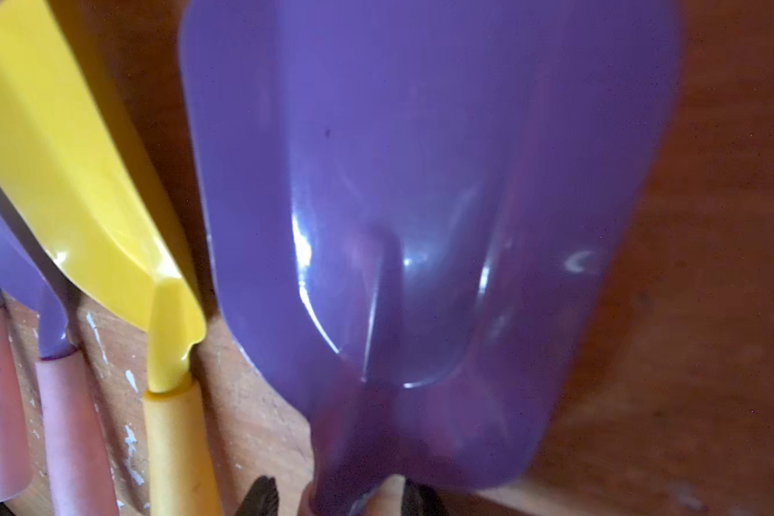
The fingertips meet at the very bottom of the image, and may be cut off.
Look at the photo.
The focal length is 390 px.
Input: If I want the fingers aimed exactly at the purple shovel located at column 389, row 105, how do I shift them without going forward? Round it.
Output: Right 1 centimeter, up 8 centimeters.
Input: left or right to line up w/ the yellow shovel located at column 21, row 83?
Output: Left.
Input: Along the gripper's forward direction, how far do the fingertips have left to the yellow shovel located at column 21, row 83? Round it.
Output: Approximately 4 centimeters.
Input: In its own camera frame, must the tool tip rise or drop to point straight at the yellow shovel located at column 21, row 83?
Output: Up.
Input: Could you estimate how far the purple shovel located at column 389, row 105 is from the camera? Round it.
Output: Approximately 6 centimeters.
